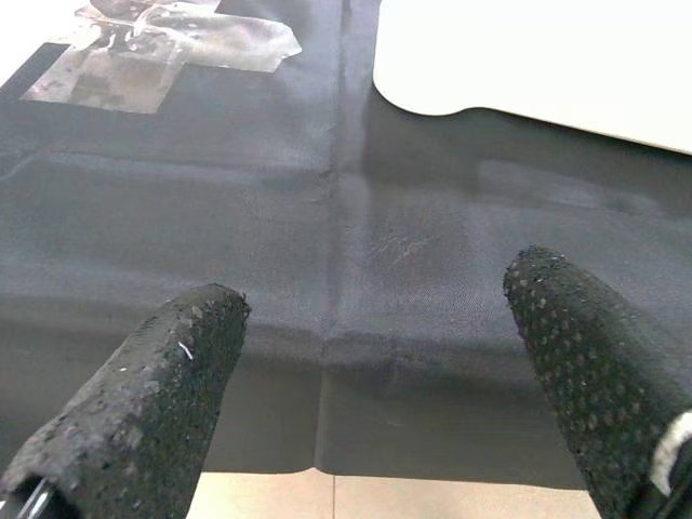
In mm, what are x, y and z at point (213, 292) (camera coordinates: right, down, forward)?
(-30, 6, 90)

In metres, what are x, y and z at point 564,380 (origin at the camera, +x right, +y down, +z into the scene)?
(0.037, 0.021, 0.080)

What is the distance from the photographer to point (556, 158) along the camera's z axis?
0.209m

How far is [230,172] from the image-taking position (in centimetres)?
18.3

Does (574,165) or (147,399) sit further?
(574,165)

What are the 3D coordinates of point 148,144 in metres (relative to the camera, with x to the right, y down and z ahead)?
(-0.091, -0.051, 0.186)

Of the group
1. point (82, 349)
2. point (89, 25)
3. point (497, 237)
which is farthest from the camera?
point (89, 25)

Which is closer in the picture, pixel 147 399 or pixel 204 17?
pixel 147 399

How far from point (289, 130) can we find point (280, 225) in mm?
55

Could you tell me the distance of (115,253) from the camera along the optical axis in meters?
0.156

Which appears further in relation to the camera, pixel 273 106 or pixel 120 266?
pixel 273 106

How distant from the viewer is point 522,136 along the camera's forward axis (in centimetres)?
21.4

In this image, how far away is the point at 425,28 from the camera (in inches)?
7.41

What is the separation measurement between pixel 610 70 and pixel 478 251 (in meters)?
0.105

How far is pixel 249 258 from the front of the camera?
0.162 metres

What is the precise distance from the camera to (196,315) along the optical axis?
0.079 metres

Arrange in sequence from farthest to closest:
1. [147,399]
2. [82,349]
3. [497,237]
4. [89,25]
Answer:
[89,25] > [497,237] > [82,349] > [147,399]

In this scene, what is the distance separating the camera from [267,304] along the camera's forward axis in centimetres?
15.4

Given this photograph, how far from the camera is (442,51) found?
7.64 inches

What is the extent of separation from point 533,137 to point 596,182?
0.036m

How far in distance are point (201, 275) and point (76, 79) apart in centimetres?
13.0

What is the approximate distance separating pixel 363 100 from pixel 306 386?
0.464ft

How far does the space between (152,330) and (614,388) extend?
0.074m
